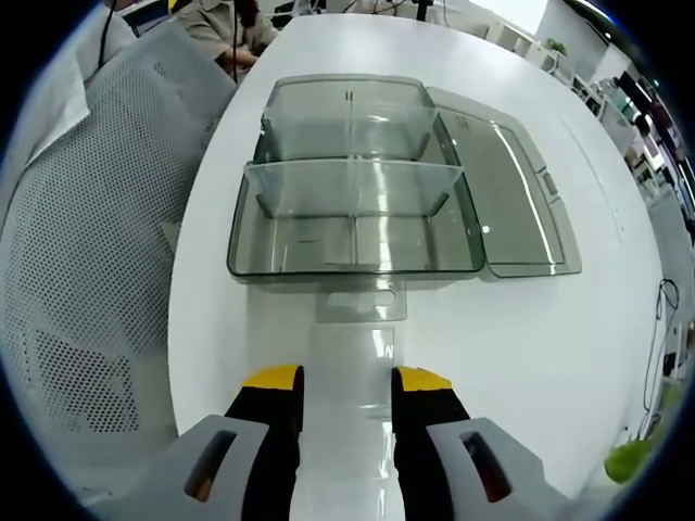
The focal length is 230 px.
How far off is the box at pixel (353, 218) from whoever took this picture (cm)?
14.6cm.
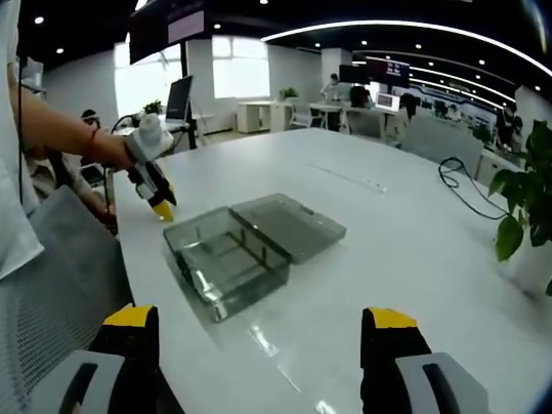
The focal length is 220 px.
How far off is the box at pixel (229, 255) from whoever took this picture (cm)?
31.6cm.
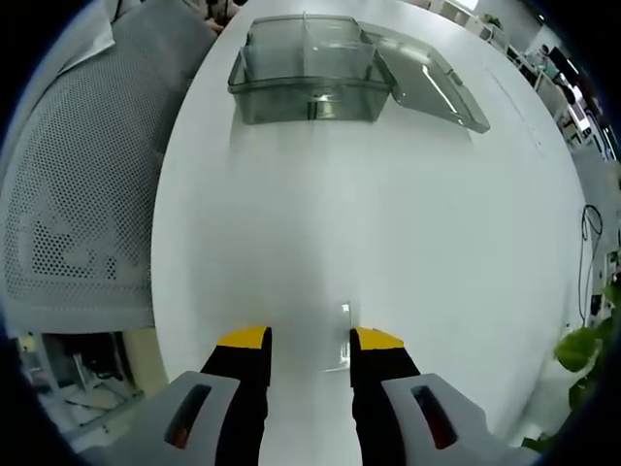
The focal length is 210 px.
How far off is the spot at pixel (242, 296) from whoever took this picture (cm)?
12.3cm.
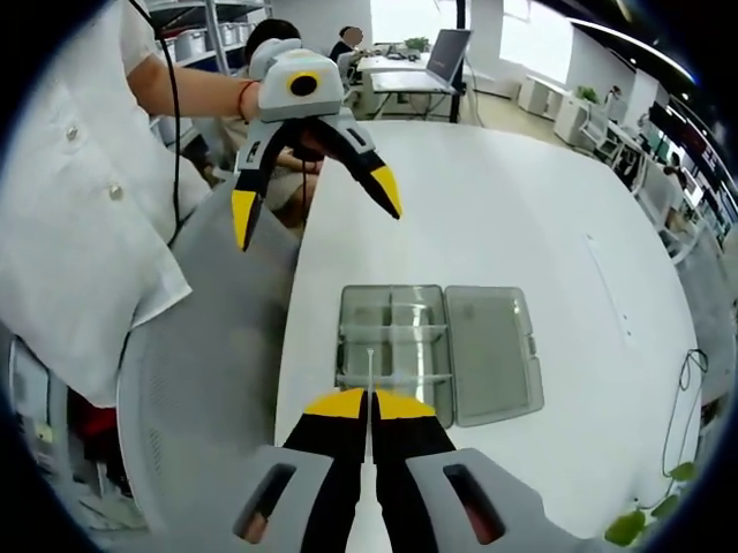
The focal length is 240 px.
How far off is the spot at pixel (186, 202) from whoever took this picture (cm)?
21.8cm.
